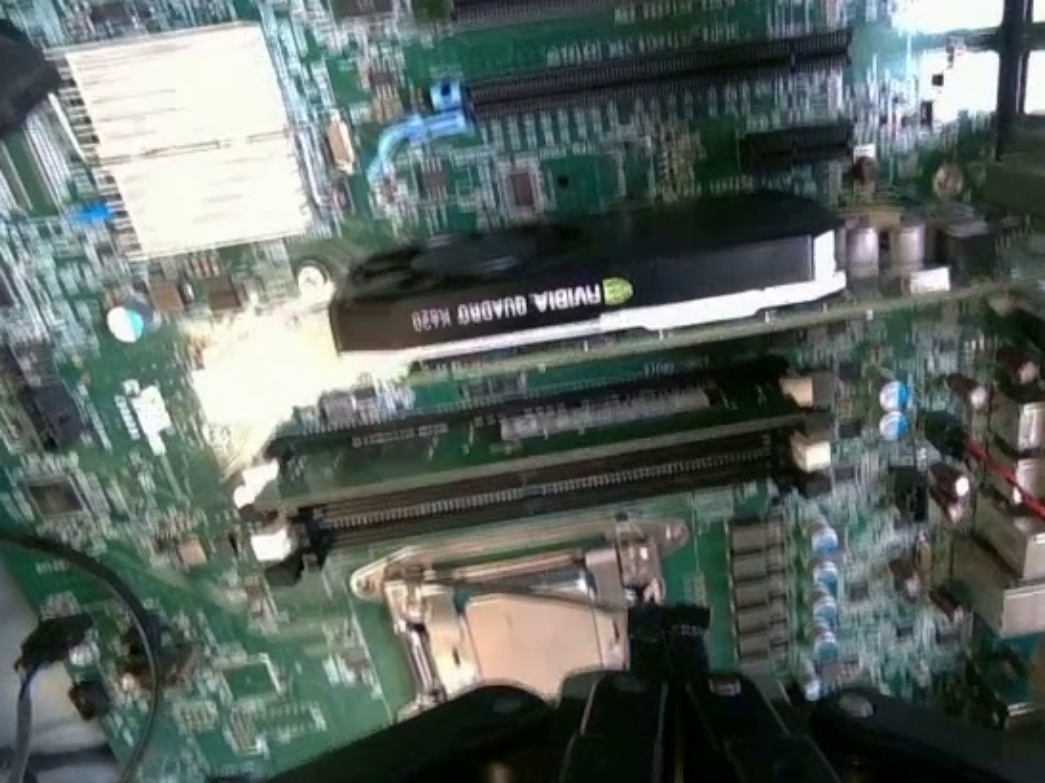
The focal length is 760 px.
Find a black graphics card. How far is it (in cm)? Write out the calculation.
Position in the image: (712, 259)
Edge pixels: (332, 317), (833, 241)
Size in pixels = sqrt((833 - 332)^2 + (317 - 241)^2) = 507 px
True size: about 8.7 cm
Depth = focal length * true size / size in pixels = 760 * 8.7 / 507 = 13.0 cm
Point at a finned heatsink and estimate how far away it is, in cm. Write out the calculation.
Position in the image: (177, 115)
Edge pixels: (167, 34), (201, 248)
Size in pixels = sqrt((201 - 167)^2 + (248 - 34)^2) = 217 px
True size: about 4.5 cm
Depth = focal length * true size / size in pixels = 760 * 4.5 / 217 = 15.8 cm
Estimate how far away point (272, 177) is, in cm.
17.1
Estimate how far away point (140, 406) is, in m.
0.200
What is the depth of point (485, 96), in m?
0.167
